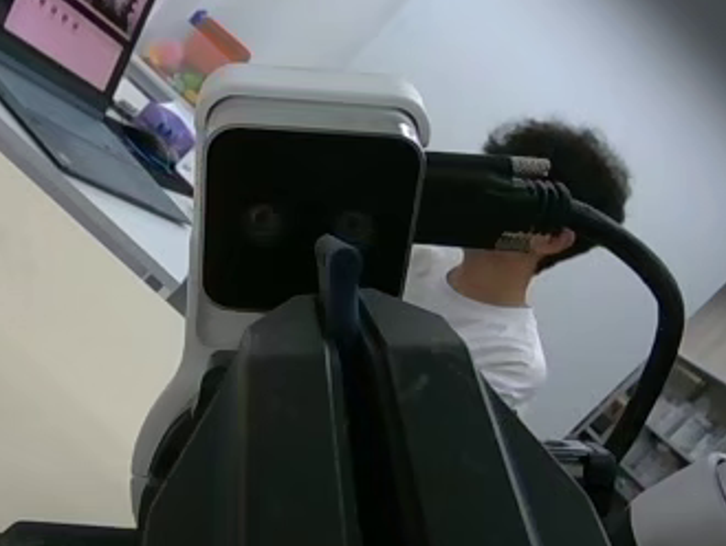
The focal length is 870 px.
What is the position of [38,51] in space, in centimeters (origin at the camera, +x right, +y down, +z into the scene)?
(-46.1, -31.2, 116.5)

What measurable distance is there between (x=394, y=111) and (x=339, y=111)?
0.033ft

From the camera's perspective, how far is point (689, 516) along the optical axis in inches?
12.04

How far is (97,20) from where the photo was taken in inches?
50.36

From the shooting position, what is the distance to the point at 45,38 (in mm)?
1175

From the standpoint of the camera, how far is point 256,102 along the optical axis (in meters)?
0.154

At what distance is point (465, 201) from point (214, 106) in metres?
0.053

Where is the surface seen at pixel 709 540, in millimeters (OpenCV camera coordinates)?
(112, 88, 298)

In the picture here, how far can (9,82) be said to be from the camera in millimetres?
1039

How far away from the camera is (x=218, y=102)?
15.5cm

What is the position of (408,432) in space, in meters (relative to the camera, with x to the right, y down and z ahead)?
(0.003, 0.012, 0.068)

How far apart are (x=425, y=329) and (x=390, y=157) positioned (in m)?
0.080

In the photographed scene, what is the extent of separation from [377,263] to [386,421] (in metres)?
0.096

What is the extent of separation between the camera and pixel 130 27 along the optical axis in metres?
1.366

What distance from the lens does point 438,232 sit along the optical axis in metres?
0.177

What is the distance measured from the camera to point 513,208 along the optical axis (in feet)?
0.569

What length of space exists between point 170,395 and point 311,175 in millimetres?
59
